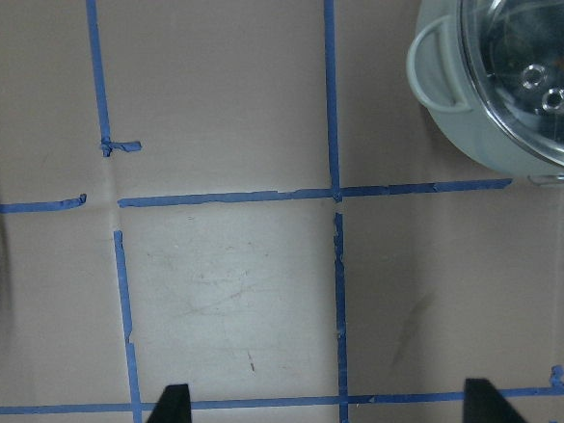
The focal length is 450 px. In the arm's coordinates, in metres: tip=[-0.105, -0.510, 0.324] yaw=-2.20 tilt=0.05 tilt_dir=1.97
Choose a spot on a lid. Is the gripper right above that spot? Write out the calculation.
Lid: pixel (529, 50)
Where the gripper would land: (308, 240)
Offset right in the picture ≈ 0.197 m
Offset up in the picture ≈ 0.180 m
Picture right, in the arm's axes = (cos(yaw), sin(yaw)) = (cos(-2.20), sin(-2.20)) = (-0.589, -0.808)
Picture up, in the arm's axes = (-sin(yaw), cos(yaw)) = (0.808, -0.589)
Move = offset right × picture right + offset up × picture up = 0.197 × (-0.589, -0.808) + 0.180 × (0.808, -0.589) = (0.029, -0.265) m
Goal = tip + move = (-0.105, -0.510) + (0.029, -0.265) = (-0.076, -0.775) m
Length of the move = √(0.029² + (-0.265)²) = 0.267 m
Lined up (within 0.02 m)? 0.267 ≥ 0.02, so no
